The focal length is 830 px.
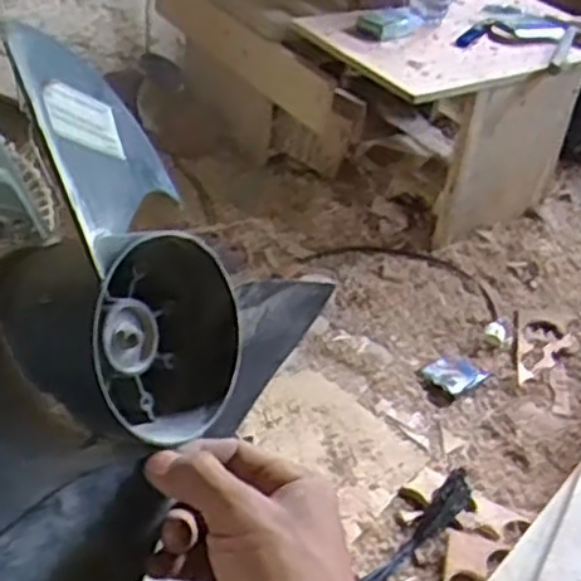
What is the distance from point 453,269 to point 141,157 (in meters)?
1.014

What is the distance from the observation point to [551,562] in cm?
94.6

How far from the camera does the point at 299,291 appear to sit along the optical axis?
1.595 ft

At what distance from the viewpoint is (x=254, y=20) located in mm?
1618

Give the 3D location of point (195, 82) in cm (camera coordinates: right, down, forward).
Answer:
(-20.3, -44.7, 182.5)

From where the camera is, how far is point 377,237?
1.523 m

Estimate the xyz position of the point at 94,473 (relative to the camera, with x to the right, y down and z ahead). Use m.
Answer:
(-0.087, 0.081, 0.372)

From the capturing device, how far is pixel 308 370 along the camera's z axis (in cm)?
126.6

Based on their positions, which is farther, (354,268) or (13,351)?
(354,268)

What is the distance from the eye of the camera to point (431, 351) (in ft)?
4.253

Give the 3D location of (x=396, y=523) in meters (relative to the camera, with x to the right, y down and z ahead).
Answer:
(0.132, 0.291, 1.023)

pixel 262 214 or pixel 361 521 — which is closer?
pixel 361 521

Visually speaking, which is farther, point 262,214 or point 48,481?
point 262,214

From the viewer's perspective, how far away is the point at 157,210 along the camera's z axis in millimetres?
1571

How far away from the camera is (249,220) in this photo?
1.555m

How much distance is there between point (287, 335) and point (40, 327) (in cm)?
17.7

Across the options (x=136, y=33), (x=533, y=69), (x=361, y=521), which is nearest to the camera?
(x=361, y=521)

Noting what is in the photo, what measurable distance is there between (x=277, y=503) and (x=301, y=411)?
82.3 cm

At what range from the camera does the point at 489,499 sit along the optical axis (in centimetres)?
107.4

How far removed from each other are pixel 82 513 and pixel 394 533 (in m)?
0.712

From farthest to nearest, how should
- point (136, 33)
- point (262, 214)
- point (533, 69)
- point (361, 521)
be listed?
point (136, 33), point (262, 214), point (533, 69), point (361, 521)

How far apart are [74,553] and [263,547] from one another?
87 mm

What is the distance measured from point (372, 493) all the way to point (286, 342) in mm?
594
